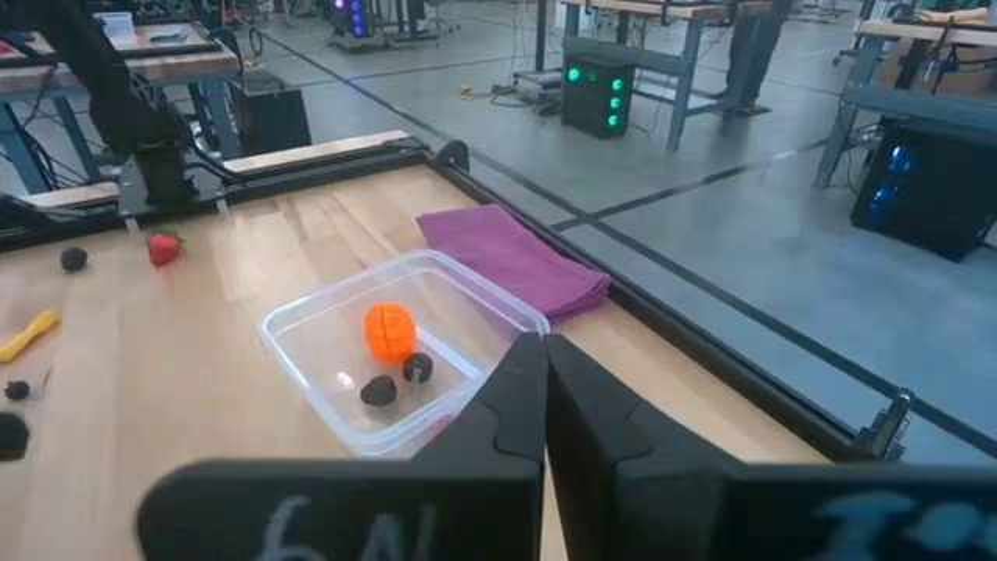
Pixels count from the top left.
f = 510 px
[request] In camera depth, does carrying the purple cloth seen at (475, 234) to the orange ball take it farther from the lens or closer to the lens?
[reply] closer
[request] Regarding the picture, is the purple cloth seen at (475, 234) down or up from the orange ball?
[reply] up
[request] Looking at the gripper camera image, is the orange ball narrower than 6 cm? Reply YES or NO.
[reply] YES.
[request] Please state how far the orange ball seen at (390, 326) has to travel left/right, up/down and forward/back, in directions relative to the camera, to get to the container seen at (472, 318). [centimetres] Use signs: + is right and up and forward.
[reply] (6.6, 0.3, 3.7)
